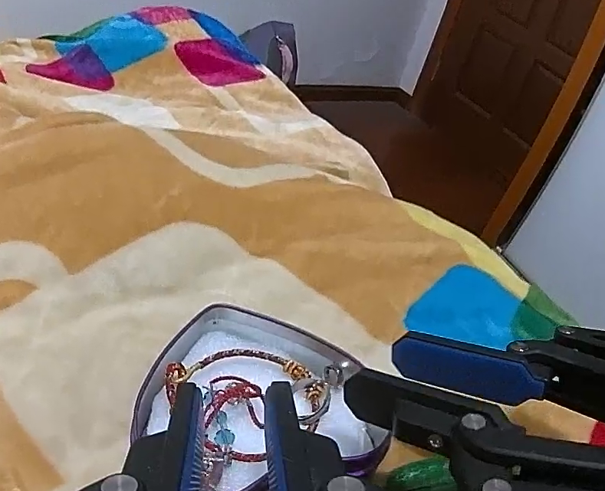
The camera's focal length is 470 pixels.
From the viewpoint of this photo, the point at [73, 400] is 0.17 m away.
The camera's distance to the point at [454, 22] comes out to 1.86 m.
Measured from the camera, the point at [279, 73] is 1.38 m away.
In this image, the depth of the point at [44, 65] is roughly 0.57 m.
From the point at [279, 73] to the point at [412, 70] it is 1.01 m.
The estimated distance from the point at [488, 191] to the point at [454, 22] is 0.77 m.
